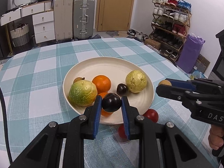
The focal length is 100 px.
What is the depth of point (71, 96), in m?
0.16
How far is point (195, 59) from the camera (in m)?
1.07
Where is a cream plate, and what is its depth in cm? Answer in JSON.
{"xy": [114, 66], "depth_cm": 28.7}
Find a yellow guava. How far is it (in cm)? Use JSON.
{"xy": [136, 81], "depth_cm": 19.4}
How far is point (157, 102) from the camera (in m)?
0.21
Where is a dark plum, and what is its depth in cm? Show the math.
Position in the image: (111, 102)
Edges: (103, 109), (119, 96)
Apparent size = √((119 − 103)² + (109 − 96)²) = 21 px
True size ≈ 2.4 cm
Distance from the camera = focal length × true size ÷ apparent size = 100 × 2.4 ÷ 21 = 11.4 cm
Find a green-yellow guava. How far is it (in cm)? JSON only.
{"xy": [82, 93], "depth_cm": 15.4}
